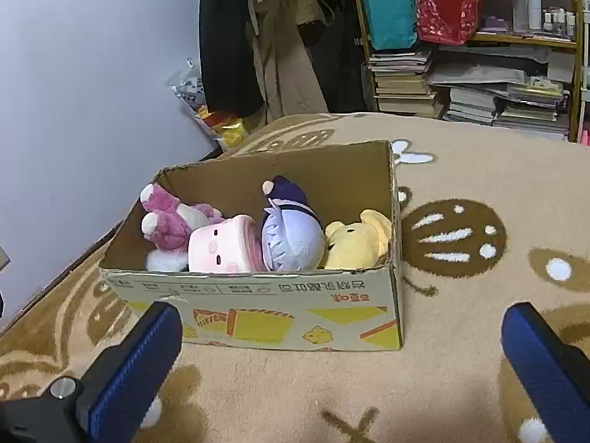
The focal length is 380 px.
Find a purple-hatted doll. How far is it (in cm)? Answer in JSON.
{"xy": [290, 233], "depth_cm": 28.1}
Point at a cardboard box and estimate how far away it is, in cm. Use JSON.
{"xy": [281, 317], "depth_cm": 27.2}
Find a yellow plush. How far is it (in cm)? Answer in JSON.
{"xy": [358, 246], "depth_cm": 32.9}
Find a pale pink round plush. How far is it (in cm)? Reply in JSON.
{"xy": [222, 249], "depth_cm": 28.1}
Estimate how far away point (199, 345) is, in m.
0.326
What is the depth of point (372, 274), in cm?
23.0
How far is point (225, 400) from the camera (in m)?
0.277
